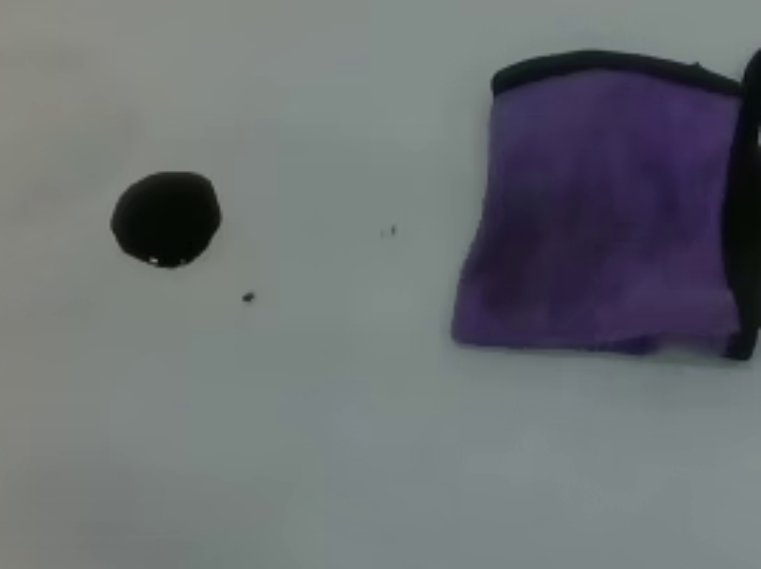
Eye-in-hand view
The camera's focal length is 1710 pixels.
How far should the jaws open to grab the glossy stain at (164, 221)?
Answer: Approximately 1.5 inches
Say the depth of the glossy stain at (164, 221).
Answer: Approximately 24.0 inches
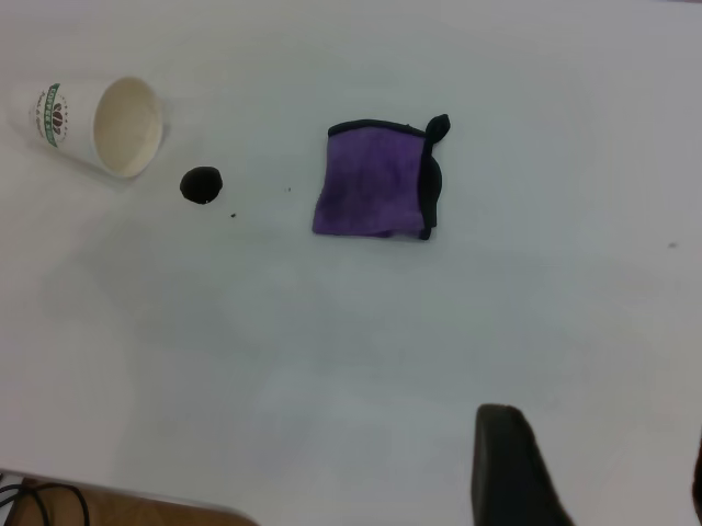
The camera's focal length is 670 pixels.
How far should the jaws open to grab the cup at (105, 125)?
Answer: Approximately 2.7 inches
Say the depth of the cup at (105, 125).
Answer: Approximately 23.7 inches
